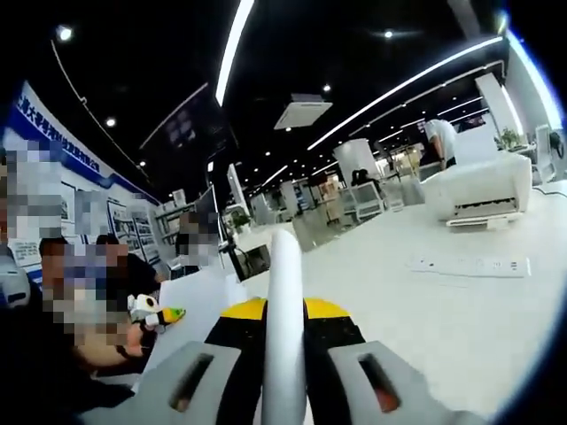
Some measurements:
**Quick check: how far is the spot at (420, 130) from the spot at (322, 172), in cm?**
352.6

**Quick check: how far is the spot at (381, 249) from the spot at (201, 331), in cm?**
49.2

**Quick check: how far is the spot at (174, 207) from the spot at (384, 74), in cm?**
568.4

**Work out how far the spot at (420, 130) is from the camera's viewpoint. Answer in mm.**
2092

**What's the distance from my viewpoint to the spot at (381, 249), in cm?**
48.4

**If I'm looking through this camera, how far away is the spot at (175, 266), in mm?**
581

